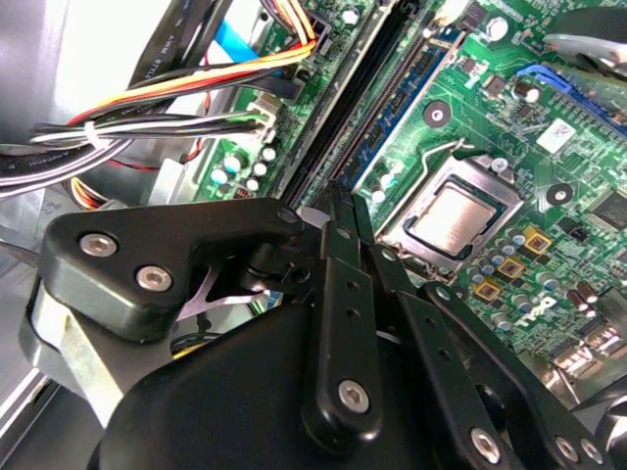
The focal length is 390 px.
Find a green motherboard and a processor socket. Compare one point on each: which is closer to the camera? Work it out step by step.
Green motherboard: at (482, 117), depth ≈ 17.1 cm
Processor socket: at (449, 219), depth ≈ 19.3 cm
Compare the depths: 17.1 < 19.3
Closer: green motherboard
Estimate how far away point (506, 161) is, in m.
0.180
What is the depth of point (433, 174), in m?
0.183
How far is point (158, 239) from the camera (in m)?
0.085
